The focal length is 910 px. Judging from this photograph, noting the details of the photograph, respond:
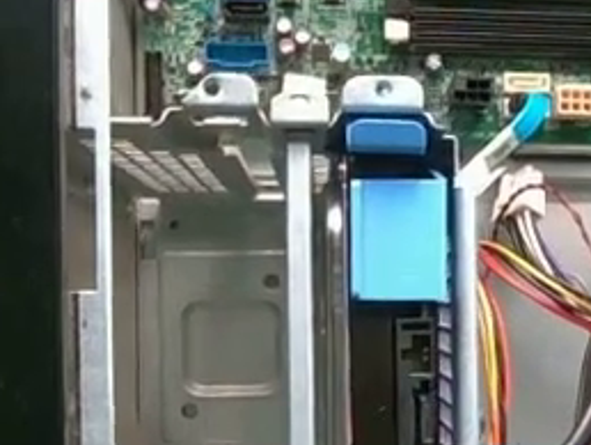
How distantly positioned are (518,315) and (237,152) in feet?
0.501

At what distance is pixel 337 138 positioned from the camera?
0.202 metres

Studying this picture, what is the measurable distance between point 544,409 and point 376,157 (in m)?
0.186

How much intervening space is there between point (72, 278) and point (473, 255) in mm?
86

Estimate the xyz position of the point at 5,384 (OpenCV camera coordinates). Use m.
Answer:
(-0.054, 0.031, 0.180)

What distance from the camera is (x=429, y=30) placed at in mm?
338

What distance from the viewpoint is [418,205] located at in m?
0.197

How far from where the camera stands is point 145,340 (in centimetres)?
35.0

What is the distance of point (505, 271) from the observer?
29.2cm

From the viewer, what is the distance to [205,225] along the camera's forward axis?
354 millimetres

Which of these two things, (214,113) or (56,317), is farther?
(214,113)

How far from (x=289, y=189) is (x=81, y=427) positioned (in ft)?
0.215

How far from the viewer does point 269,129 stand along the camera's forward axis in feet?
0.676

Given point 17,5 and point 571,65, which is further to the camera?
point 571,65

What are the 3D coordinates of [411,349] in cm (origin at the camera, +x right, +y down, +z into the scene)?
(2.6, 2.8, 19.9)

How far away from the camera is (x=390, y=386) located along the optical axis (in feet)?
0.654

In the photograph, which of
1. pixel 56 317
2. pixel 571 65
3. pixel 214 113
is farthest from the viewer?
pixel 571 65

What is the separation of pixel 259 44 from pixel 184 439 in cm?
14.9

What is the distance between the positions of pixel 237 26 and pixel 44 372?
7.64 inches

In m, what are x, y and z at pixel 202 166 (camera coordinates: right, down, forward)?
(-0.026, -0.016, 0.271)

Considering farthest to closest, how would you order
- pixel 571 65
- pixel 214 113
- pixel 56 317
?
pixel 571 65 > pixel 214 113 > pixel 56 317

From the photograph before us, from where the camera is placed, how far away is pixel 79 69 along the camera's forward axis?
191 millimetres
